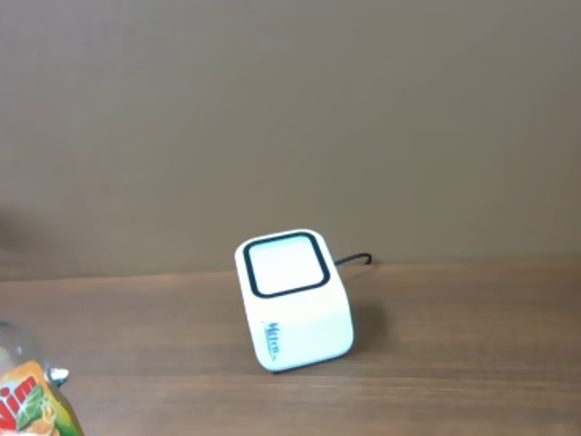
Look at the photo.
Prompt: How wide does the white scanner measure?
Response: 3.4in.

